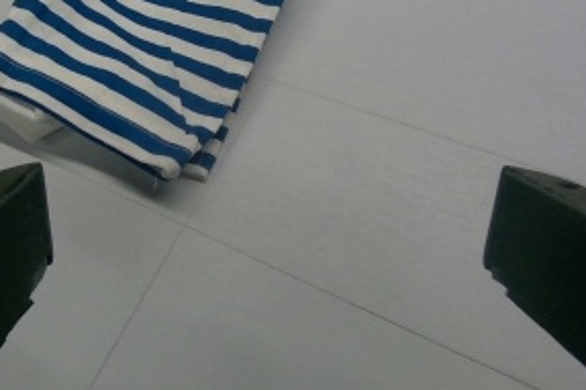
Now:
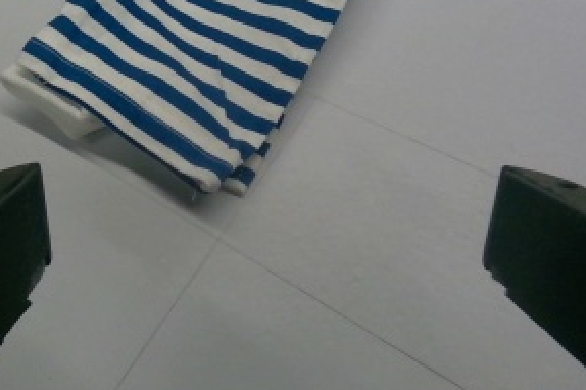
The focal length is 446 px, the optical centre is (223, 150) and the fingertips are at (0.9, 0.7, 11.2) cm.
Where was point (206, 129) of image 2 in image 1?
[163, 118]
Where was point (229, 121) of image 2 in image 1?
[185, 108]
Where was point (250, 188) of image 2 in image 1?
[211, 172]
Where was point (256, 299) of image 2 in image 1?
[226, 278]
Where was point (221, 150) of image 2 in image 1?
[179, 136]
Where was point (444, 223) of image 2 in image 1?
[402, 187]
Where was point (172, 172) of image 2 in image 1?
[132, 163]
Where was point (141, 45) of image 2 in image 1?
[92, 43]
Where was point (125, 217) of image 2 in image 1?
[89, 213]
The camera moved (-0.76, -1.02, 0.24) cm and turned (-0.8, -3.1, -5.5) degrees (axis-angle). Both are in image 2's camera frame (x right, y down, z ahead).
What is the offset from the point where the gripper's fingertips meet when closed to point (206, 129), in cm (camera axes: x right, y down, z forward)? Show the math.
Same point in image 1: (163, 118)
Lens distortion: small
Corrected for the turn = (163, 118) rotated by (0.8, 3.1, 5.5) degrees = (191, 108)
Shift in y = 108 - 129 = -21 px
Pixels from centre = 108 - 150 = -42 px
Depth = (focal length * move down - pixels from centre * move ahead) / shift = (446 * (-1.02) - (-42) * 0.24) / (-21) = (-454.92 - (-10.08)) / (-21) = -444.84 / (-21) = 21.2 cm
Right of the camera = (x - centre x) * depth / focal length = (206 - 223) * 21.2 / 446 = -0.8 cm
Down from the camera = (y - centre y) * depth / focal length = (129 - 150) * 21.2 / 446 = -1.0 cm
From the fingertips = (right, down, depth) - fingertips = (-0.8, -1.0, 21.2) - (0.9, 0.7, 11.2) = (-1.7, -1.7, 10.0) cm
Between the fingers? no
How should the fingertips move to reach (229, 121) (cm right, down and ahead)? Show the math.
Same point in image 1: (185, 108)
Lens distortion: small
Corrected for the turn = (185, 108) rotated by (0.8, 3.1, 5.5) degrees = (214, 100)
Shift in y = 100 - 121 = -21 px
Pixels from centre = 100 - 150 = -50 px
Depth = (focal length * move down - pixels from centre * move ahead) / shift = (446 * (-1.02) - (-50) * 0.24) / (-21) = (-454.92 - (-12)) / (-21) = -442.92 / (-21) = 21.1 cm
Right of the camera = (x - centre x) * depth / focal length = (229 - 223) * 21.1 / 446 = 0.3 cm
Down from the camera = (y - centre y) * depth / focal length = (121 - 150) * 21.1 / 446 = -1.4 cm
From the fingertips = (right, down, depth) - fingertips = (0.3, -1.4, 21.1) - (0.9, 0.7, 11.2) = (-0.6, -2.1, 9.9) cm
Between the fingers? no
